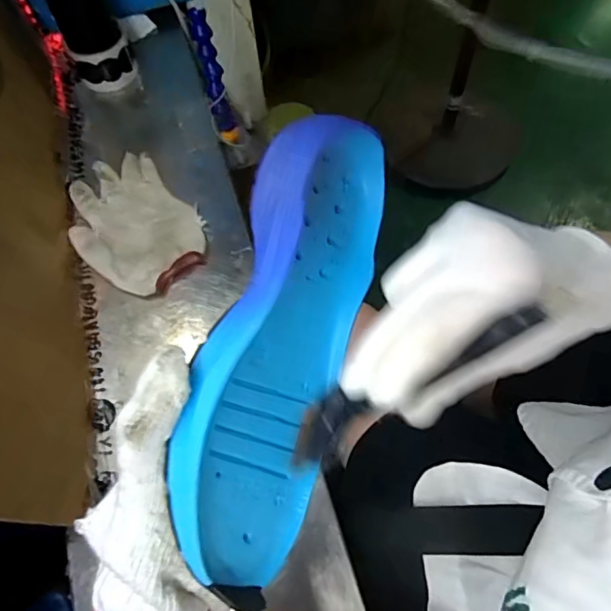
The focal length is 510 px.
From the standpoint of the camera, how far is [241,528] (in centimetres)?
25.0

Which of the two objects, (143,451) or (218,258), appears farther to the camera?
(218,258)

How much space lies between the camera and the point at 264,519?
0.26 metres

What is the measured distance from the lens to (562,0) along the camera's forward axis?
217.3cm

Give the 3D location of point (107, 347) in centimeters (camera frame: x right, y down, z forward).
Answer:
(-21.7, 4.6, 55.8)

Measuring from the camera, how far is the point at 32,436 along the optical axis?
416 millimetres

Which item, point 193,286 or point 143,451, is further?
point 193,286

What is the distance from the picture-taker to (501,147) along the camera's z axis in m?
1.51

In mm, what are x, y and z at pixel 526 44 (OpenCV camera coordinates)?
(192, -226, 440)

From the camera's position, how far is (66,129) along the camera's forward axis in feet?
2.25

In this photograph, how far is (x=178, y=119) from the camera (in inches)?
28.41

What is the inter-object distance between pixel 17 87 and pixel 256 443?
542 millimetres

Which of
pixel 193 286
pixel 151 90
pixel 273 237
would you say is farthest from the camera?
pixel 151 90

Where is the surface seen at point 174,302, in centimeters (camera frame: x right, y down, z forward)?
(-14.9, -0.3, 57.9)

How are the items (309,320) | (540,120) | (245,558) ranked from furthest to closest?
(540,120)
(309,320)
(245,558)

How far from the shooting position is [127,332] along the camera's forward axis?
22.22 inches

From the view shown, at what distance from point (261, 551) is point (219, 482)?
45 millimetres

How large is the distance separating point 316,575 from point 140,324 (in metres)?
0.32

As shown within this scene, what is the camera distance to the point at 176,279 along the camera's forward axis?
59.2cm

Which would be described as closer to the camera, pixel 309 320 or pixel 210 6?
pixel 309 320

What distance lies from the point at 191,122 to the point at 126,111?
0.12 m

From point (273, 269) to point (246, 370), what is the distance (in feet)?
0.18

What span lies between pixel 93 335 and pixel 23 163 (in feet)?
0.63
